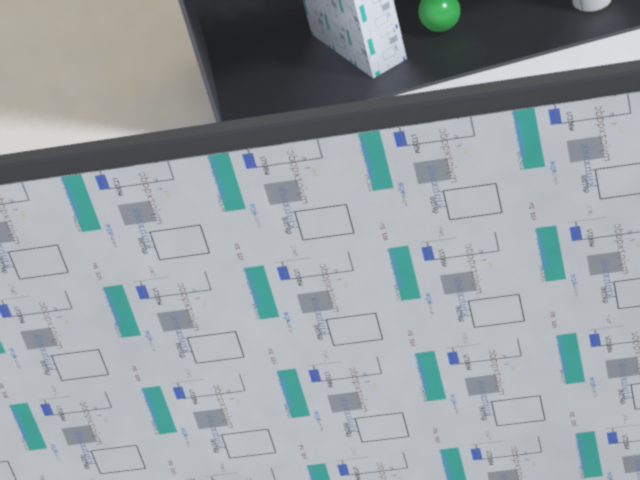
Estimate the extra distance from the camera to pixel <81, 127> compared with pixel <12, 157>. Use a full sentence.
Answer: The distance from the camera to pixel <81, 127> exceeds that to pixel <12, 157> by 2.10 metres.
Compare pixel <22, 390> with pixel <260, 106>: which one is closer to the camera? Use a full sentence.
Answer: Out of pixel <22, 390> and pixel <260, 106>, closest to the camera is pixel <22, 390>.
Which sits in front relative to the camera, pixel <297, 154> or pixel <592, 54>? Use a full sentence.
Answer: Checking pixel <297, 154> against pixel <592, 54>, the one with less depth is pixel <297, 154>.
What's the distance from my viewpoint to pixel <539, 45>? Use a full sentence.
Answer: In this image, the depth of pixel <539, 45> is roughly 2.79 metres.
